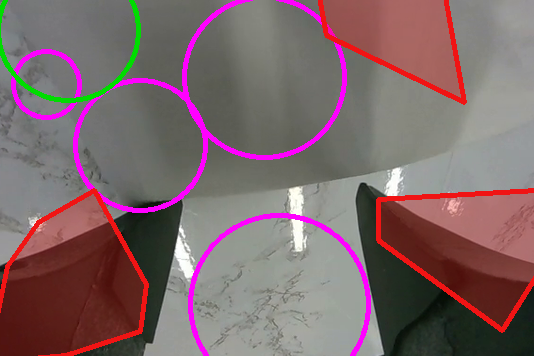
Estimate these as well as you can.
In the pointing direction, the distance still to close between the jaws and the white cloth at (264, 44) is 1 in.
